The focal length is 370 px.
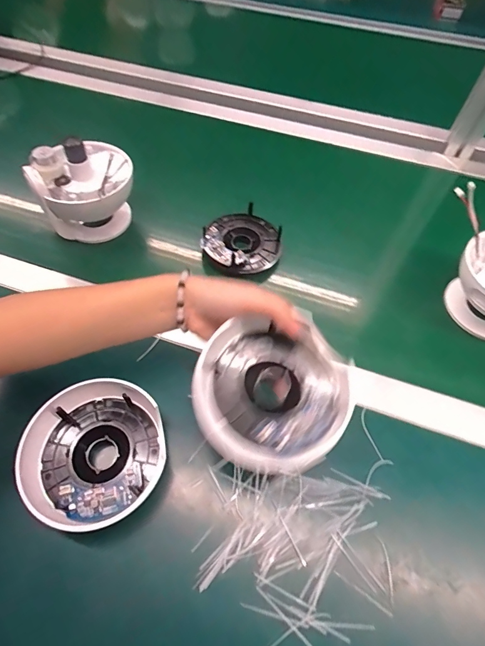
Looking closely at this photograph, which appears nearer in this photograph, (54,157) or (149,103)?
(54,157)

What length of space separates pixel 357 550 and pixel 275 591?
74mm

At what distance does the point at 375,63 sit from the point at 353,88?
0.133 metres

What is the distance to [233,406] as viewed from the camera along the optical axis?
29.9cm

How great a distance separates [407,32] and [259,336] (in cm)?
125.0

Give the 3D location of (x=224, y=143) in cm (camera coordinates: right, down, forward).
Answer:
(-3.5, -35.2, 71.5)

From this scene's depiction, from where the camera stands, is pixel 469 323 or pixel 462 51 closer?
pixel 469 323

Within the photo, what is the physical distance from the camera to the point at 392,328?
924 millimetres

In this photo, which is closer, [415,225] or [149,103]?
[149,103]

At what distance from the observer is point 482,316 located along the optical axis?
17.36 inches

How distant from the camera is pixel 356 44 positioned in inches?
45.63

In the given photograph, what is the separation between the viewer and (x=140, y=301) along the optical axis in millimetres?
304

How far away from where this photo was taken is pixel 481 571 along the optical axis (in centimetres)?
31.7

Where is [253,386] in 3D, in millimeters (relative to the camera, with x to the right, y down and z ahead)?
(9, 52, 305)

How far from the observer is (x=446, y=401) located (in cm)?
38.9

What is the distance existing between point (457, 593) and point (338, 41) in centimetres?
143.7

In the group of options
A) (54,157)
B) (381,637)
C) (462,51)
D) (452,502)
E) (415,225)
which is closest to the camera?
(381,637)

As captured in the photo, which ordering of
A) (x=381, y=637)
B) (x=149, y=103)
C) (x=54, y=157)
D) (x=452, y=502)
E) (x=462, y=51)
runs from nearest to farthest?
(x=381, y=637), (x=452, y=502), (x=54, y=157), (x=149, y=103), (x=462, y=51)

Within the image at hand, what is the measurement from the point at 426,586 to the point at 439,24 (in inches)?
51.01

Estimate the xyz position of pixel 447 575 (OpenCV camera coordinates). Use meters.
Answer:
(0.169, 0.208, 0.314)

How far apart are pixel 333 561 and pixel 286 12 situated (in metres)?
1.377

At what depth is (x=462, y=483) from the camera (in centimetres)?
35.1

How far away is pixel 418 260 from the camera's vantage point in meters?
0.809
